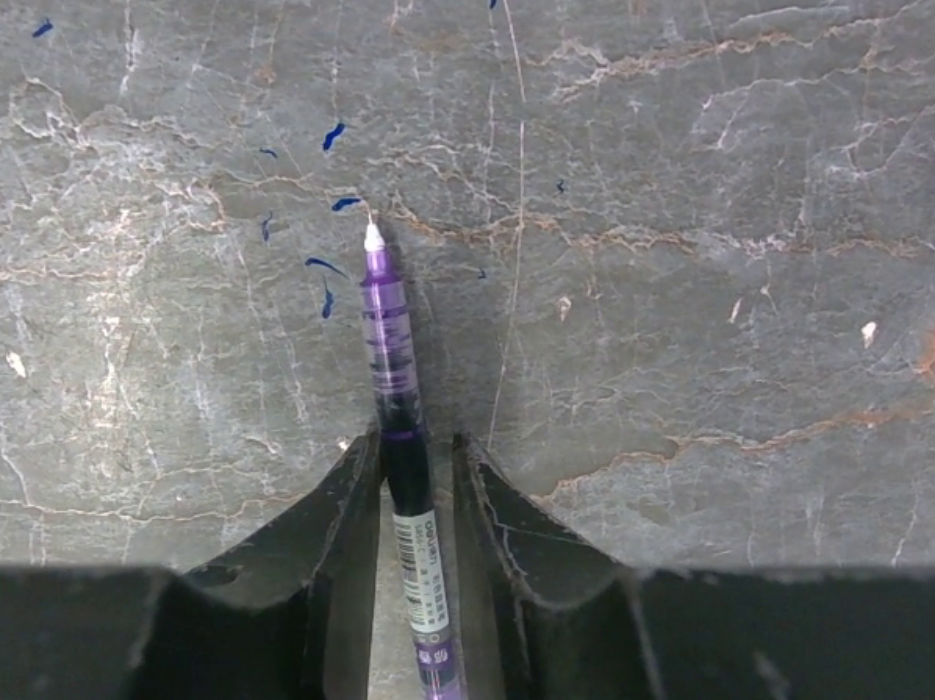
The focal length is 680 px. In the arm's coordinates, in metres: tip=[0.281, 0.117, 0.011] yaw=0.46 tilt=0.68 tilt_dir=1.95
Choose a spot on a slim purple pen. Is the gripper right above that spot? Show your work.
Slim purple pen: at (386, 336)
Spot straight below the gripper: (416, 446)
Offset right in the picture ≈ -0.006 m
Offset up in the picture ≈ 0.025 m
Picture right, in the arm's axes = (cos(yaw), sin(yaw)) = (cos(0.46), sin(0.46)) = (0.896, 0.444)
Picture up, in the arm's axes = (-sin(yaw), cos(yaw)) = (-0.444, 0.896)
Move = offset right * picture right + offset up * picture up = -0.006 * (0.896, 0.444) + 0.025 * (-0.444, 0.896) = (-0.016, 0.020) m
Goal = tip + move = (0.281, 0.117) + (-0.016, 0.020) = (0.265, 0.137) m
Distance to move = sqrt((-0.016)^2 + 0.020^2) = 0.026 m
Lined up (within 0.02 m)? 0.026 >= 0.02, so no
